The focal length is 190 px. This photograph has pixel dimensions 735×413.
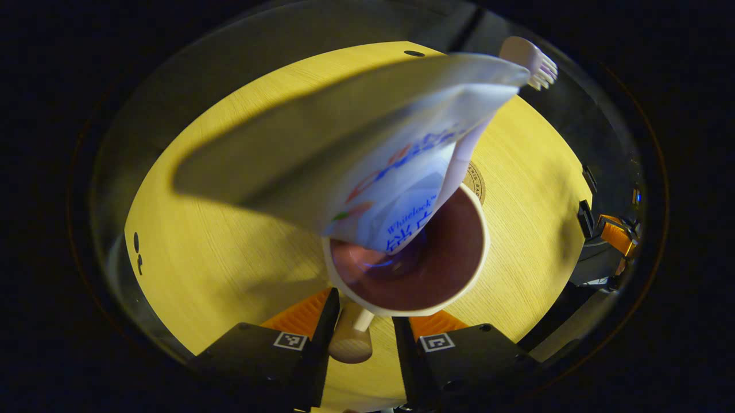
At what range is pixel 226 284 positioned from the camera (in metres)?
0.161

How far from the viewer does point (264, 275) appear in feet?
0.539

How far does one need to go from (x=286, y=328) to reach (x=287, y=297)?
0.101m

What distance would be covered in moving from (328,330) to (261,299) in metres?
0.125

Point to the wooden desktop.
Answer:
(229, 189)

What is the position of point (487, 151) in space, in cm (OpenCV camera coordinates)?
(17.0, -9.5, 20.4)

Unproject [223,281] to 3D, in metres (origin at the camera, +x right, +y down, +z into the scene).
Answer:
(-0.180, 0.101, 0.162)

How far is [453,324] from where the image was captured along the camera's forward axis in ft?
0.246

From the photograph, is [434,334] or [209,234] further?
[209,234]

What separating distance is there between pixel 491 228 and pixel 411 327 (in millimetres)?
161

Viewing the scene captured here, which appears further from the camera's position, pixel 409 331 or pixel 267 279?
pixel 267 279

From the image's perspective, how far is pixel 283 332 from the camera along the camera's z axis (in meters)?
0.062

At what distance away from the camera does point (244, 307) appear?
15.4 centimetres

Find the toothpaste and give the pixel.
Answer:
(396,189)

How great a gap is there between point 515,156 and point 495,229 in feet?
0.479

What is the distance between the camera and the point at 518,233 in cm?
17.1

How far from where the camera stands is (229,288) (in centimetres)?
16.0

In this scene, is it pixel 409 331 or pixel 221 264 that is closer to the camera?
pixel 409 331

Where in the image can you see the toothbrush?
[531, 60]

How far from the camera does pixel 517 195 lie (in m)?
0.184
